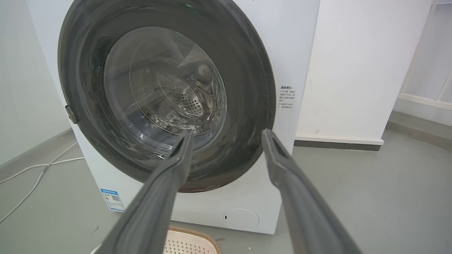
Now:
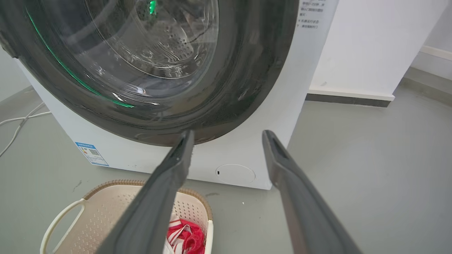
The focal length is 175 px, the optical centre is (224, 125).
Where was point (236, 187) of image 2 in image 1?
[242, 232]
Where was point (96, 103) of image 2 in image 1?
[131, 157]
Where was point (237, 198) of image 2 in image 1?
[244, 242]
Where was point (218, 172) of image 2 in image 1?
[225, 216]
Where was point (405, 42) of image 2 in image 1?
[381, 96]
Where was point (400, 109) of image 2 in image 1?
[392, 152]
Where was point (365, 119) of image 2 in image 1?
[359, 163]
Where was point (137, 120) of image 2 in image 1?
hidden
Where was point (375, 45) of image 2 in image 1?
[355, 100]
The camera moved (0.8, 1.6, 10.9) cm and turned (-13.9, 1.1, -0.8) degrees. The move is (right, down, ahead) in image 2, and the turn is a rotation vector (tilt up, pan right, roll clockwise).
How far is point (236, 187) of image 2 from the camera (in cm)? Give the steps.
In image 1: (242, 232)
Lens distortion: small
With the camera's turn undone = (242, 232) rotated by (13.9, -1.1, 0.8) degrees = (236, 180)
Shift in y = 180 - 187 = -7 px, too small to triangulate
Depth by eye: about 56.8 cm
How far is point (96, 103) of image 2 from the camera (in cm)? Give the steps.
In image 1: (131, 157)
Lens distortion: small
With the camera's turn undone = (131, 157) rotated by (13.9, -1.1, 0.8) degrees = (128, 113)
Shift in x = 128 - 96 = 32 px
Pixels from centre = 128 - 224 = -96 px
Depth = (focal length * move right - pixels from centre * move ahead) / shift = (175 * 0.8 - (-96) * 10.9) / 32 = (140 - (-1046.4)) / 32 = 1186.4 / 32 = 37.1 cm
